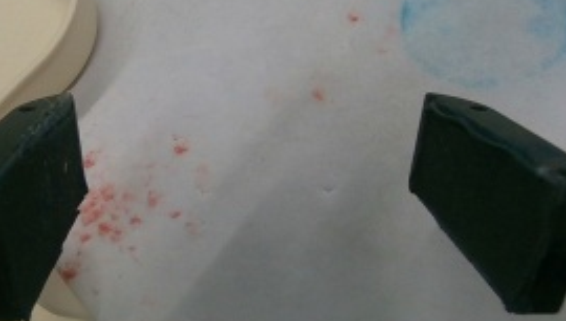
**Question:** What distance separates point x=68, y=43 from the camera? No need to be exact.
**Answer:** 0.15 m

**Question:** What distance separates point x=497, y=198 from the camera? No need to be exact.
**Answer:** 0.08 m

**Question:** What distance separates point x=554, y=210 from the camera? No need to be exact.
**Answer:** 0.07 m

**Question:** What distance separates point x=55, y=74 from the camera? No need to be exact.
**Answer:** 0.15 m

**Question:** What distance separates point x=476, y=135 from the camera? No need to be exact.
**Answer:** 0.08 m

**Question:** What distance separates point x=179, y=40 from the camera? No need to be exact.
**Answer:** 0.16 m

